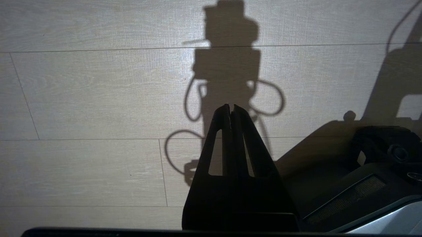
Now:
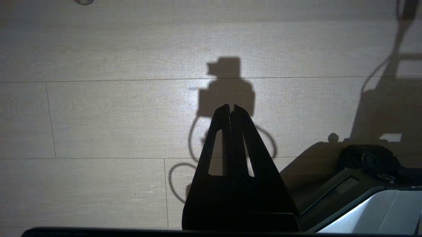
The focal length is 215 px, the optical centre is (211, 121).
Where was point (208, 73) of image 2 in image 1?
[206, 38]
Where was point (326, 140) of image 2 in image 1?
[341, 118]
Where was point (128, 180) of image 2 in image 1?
[122, 162]
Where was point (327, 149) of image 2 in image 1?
[341, 129]
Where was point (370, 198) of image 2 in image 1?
[400, 208]
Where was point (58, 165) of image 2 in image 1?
[43, 147]
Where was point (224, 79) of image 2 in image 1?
[225, 48]
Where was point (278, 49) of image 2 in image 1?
[294, 9]
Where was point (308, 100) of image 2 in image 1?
[325, 73]
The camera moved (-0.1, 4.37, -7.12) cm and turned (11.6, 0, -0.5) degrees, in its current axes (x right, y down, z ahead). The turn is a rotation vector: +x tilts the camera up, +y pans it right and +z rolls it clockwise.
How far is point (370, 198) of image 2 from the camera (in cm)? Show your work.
Same point in image 1: (400, 208)
Lens distortion: small
Corrected for the turn = (400, 208) rotated by (-11.6, 0, 0.5) degrees = (421, 266)
Shift in y = 266 - 198 = 68 px
Pixels from centre = 266 - 121 = 145 px
Depth = (focal length * move down - pixels from centre * move ahead) / shift = (215 * 4.37 - 145 * (-7.12)) / 68 = (939.55 - (-1032.4)) / 68 = 1971.95 / 68 = 29.0 cm
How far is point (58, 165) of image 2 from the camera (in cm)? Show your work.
Same point in image 1: (43, 147)
Lens distortion: small
Corrected for the turn = (43, 147) rotated by (-11.6, 0, 0.5) degrees = (35, 191)
Shift in y = 191 - 165 = 26 px
Pixels from centre = 191 - 121 = 70 px
Depth = (focal length * move down - pixels from centre * move ahead) / shift = (215 * 4.37 - 70 * (-7.12)) / 26 = (939.55 - (-498.4)) / 26 = 1437.95 / 26 = 55.3 cm
